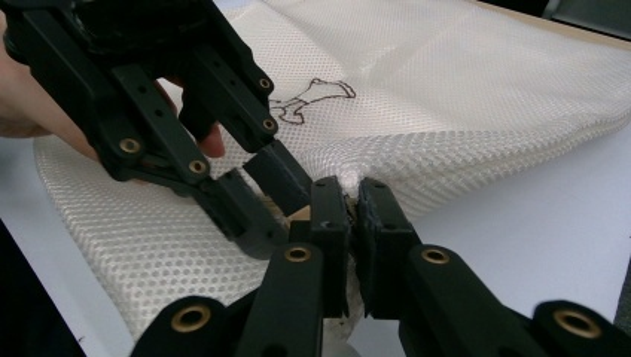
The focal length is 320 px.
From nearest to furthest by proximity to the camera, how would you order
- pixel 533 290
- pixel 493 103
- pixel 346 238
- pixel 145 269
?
pixel 346 238
pixel 145 269
pixel 533 290
pixel 493 103

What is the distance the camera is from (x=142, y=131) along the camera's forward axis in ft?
0.386

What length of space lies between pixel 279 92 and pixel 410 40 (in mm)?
156

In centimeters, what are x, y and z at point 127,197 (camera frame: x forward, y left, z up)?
(17.2, 10.0, -1.0)

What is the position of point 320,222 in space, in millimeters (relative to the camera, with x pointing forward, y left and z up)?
(78, -1, -11)

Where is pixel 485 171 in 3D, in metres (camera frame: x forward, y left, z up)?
(0.157, -0.083, 0.003)

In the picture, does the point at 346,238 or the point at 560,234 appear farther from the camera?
the point at 560,234

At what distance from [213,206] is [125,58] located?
64 mm

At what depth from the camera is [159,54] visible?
132 mm

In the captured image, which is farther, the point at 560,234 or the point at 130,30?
the point at 560,234

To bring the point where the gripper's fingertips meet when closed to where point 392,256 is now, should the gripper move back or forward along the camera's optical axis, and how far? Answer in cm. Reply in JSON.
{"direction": "back", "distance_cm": 3.8}

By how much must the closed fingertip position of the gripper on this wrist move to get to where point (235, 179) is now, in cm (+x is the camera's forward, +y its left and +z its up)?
(0.9, 3.9, 0.6)

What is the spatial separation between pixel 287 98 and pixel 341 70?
0.063 meters

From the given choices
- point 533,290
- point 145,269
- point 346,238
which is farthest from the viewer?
point 533,290

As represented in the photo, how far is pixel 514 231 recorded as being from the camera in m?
0.202

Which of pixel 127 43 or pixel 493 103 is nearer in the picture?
pixel 127 43

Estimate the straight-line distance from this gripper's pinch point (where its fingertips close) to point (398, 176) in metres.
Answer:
0.031

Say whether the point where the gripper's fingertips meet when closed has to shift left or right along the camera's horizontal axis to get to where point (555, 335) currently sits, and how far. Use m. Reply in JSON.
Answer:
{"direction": "right", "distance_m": 0.029}

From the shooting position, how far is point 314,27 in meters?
0.356

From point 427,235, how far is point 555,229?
8.3 cm

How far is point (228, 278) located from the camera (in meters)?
0.116

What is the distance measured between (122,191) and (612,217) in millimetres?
303

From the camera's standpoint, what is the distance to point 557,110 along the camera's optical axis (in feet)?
0.898

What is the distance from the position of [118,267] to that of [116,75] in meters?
0.068

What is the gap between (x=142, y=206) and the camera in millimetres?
165

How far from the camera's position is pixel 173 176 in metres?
0.118

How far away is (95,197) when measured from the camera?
6.60 inches
